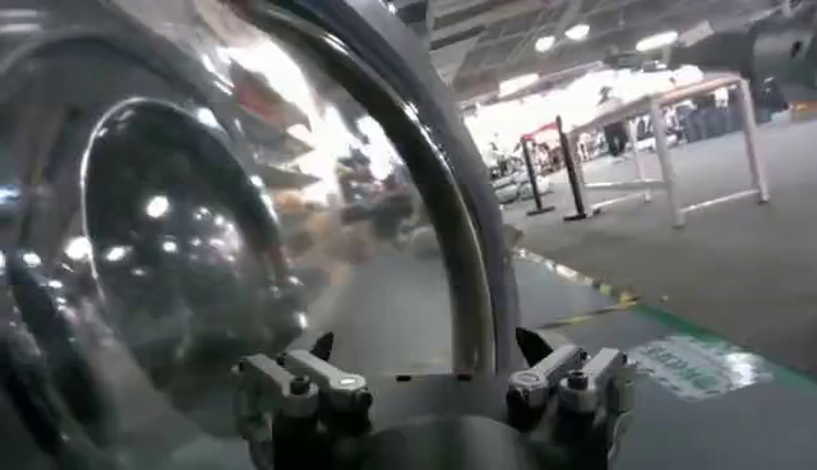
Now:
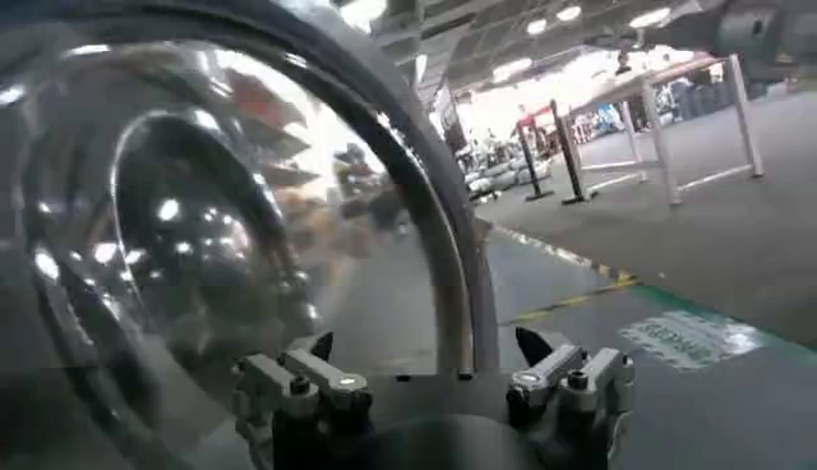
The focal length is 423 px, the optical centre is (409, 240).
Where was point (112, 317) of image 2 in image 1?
[68, 323]
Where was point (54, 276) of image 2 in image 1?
[2, 274]
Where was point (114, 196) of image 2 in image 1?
[88, 187]
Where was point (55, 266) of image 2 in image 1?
[4, 263]
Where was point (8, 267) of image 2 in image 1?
out of view
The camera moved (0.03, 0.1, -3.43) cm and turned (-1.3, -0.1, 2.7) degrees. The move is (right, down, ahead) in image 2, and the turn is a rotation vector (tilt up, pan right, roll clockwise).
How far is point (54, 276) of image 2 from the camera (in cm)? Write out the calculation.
Match in image 1: (2, 274)
Lens distortion: small
Without the rotation = (2, 274) rotated by (1.3, 0.1, -2.7) degrees = (6, 283)
Disparity in x = 6 − 54 = -48 px
Pixels from centre = 6 − 409 = -403 px
Depth = (focal length × move right − pixels from centre × move ahead) / disparity = (423 × 0.03 − (-403) × (-3.43)) / (-48) = (12.69 − 1382.29) / (-48) = -1369.6 / (-48) = 28.5 cm
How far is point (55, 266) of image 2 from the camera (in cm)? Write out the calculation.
Match in image 1: (4, 263)
Lens distortion: small
Without the rotation = (4, 263) rotated by (1.3, 0.1, -2.7) degrees = (7, 272)
Disparity in x = 7 − 55 = -48 px
Pixels from centre = 7 − 409 = -402 px
Depth = (focal length × move right − pixels from centre × move ahead) / disparity = (423 × 0.03 − (-402) × (-3.43)) / (-48) = (12.69 − 1378.86) / (-48) = -1366.17 / (-48) = 28.5 cm
